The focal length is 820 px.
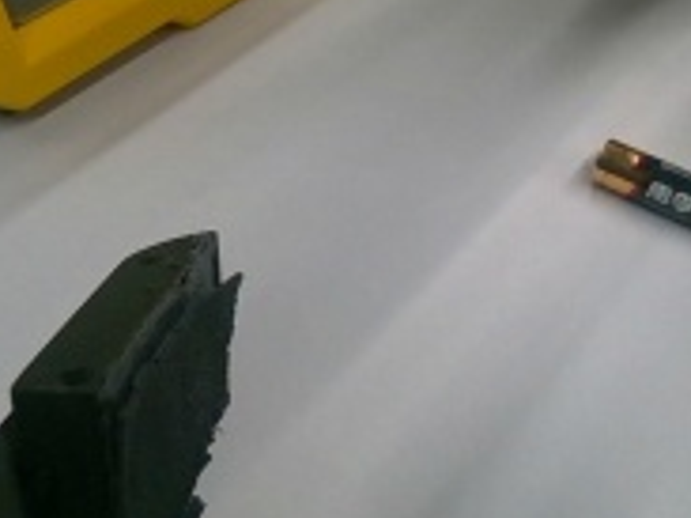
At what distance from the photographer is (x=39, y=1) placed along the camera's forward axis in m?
0.251

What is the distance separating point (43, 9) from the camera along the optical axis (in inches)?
9.94

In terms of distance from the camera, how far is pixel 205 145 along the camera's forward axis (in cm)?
26.1

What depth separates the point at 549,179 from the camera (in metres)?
0.252

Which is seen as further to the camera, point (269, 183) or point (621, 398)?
point (269, 183)

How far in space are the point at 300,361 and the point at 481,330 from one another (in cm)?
4.9

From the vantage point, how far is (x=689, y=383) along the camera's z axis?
21.0cm

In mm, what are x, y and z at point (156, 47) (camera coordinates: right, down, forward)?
(-65, -74, 288)

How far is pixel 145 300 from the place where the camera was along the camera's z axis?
83 mm

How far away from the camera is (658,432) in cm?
20.3

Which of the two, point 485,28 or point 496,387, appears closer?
point 496,387

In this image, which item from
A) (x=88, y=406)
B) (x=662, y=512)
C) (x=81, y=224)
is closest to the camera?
(x=88, y=406)

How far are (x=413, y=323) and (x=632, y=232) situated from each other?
74 millimetres

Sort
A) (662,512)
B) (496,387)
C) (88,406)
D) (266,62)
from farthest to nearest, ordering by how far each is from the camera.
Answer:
(266,62) → (496,387) → (662,512) → (88,406)

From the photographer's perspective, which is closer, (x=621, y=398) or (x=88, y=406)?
(x=88, y=406)

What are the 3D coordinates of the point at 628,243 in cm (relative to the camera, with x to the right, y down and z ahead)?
(8.4, -0.4, 23.7)

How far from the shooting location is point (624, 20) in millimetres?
298

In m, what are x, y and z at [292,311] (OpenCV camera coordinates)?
(-0.014, 0.014, 0.225)

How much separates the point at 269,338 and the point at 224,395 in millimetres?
120

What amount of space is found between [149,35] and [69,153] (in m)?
0.058

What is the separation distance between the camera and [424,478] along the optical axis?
0.197 metres

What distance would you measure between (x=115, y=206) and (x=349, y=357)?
0.086m

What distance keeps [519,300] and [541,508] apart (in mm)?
58
